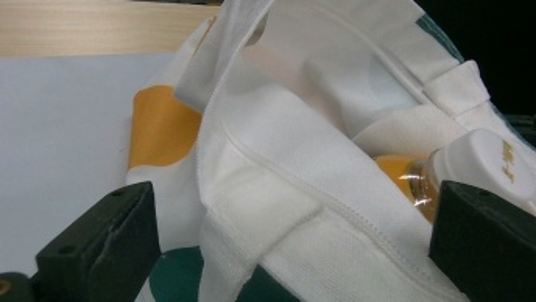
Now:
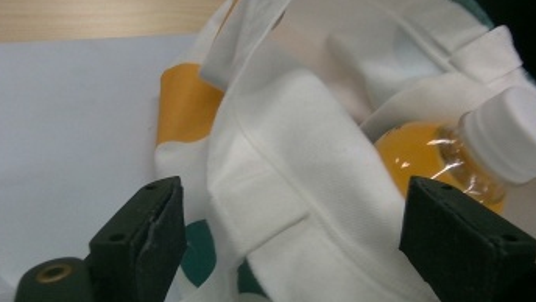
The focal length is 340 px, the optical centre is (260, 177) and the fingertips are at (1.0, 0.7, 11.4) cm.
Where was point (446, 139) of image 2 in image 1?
[416, 175]
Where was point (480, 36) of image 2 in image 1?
[451, 69]
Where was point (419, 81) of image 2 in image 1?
[394, 112]
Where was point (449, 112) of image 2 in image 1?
[421, 147]
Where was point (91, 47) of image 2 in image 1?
[62, 65]
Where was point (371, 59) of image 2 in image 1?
[347, 86]
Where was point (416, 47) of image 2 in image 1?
[391, 75]
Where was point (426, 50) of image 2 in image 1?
[400, 79]
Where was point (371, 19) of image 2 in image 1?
[347, 44]
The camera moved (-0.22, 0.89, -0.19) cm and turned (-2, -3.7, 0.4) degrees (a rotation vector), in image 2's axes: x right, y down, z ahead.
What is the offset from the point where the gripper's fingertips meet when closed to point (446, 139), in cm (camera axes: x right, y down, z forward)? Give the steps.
In image 1: (416, 175)
Lens distortion: small
Corrected for the turn = (416, 175) rotated by (2, 3.7, -0.4) degrees = (444, 162)
Disparity in y = 162 - 139 = 23 px
Pixels from centre = 162 - 177 = -15 px
Depth = (focal length * move down - pixels from centre * move ahead) / disparity = (340 * 0.89 - (-15) * (-0.19)) / 23 = (302.6 - 2.85) / 23 = 299.75 / 23 = 13.0 cm
Right of the camera = (x - centre x) * depth / focal length = (446 - 260) * 13.0 / 340 = 7.1 cm
Down from the camera = (y - centre y) * depth / focal length = (139 - 177) * 13.0 / 340 = -1.5 cm
From the fingertips = (right, down, depth) - fingertips = (7.1, -1.5, 13.0) - (1.0, 0.7, 11.4) = (6.1, -2.2, 1.6) cm
Between the fingers? no
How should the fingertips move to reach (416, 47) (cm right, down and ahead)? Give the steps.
In image 1: (391, 75)
Lens distortion: small, but there's too little parallax to triangulate reliably
Depth by eye: about 17.1 cm
Right of the camera = (x - centre x) * depth / focal length = (416 - 260) * 17.1 / 340 = 7.8 cm
Down from the camera = (y - centre y) * depth / focal length = (47 - 177) * 17.1 / 340 = -6.5 cm
From the fingertips = (right, down, depth) - fingertips = (7.8, -6.5, 17.1) - (1.0, 0.7, 11.4) = (6.8, -7.2, 5.7) cm
Between the fingers? no
